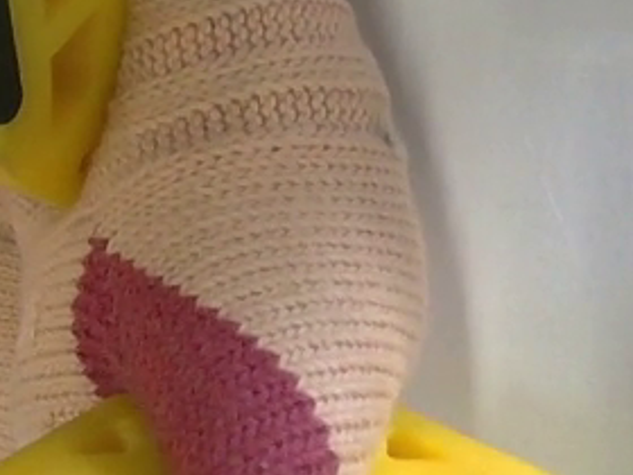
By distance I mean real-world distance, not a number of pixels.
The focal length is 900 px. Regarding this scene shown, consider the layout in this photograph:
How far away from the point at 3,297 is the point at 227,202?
0.050 meters

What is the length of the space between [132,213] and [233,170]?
1.1 centimetres

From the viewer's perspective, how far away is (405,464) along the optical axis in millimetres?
81

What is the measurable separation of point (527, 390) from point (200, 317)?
0.156 feet

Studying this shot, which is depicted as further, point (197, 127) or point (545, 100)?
point (545, 100)

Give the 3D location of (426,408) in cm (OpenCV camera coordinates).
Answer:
(1.3, 2.0, 11.3)

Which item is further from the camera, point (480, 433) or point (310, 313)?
point (480, 433)

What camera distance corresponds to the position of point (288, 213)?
0.080 m

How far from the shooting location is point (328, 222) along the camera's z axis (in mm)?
80

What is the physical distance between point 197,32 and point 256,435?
0.041 m

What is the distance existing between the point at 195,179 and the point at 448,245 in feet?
0.133

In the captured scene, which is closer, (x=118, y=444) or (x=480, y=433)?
(x=118, y=444)

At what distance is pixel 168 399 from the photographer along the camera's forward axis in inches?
3.00

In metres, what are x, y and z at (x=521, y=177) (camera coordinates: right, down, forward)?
(0.024, -0.007, 0.111)

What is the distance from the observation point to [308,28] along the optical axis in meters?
0.090

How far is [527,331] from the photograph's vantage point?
0.109 m

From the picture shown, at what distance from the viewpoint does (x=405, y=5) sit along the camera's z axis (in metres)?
0.118

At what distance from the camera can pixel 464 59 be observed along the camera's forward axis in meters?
0.114

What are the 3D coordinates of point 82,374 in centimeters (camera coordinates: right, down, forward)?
(-2.4, 1.4, 9.1)

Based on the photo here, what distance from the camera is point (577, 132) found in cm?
10.9

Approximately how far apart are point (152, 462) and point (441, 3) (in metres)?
0.069
